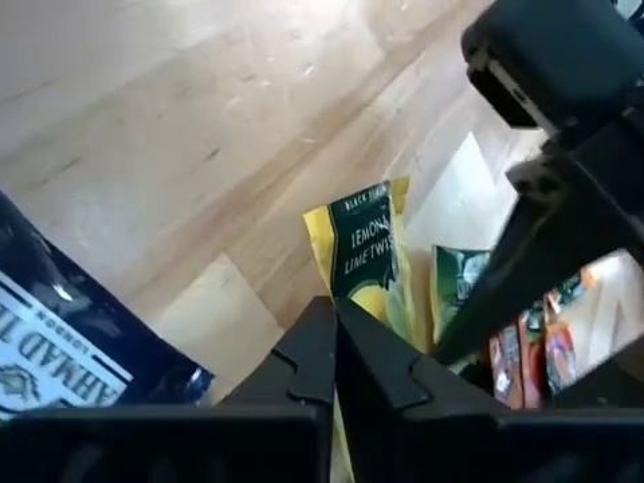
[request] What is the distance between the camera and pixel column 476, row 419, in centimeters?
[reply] 4.1 cm
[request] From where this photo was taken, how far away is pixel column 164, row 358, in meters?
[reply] 0.082 m
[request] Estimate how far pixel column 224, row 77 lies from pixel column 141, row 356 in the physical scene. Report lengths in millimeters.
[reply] 64 mm
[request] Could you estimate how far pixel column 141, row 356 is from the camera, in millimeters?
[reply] 79 mm
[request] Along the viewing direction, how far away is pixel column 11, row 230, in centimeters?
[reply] 6.7 cm
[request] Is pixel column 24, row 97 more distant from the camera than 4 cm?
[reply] Yep
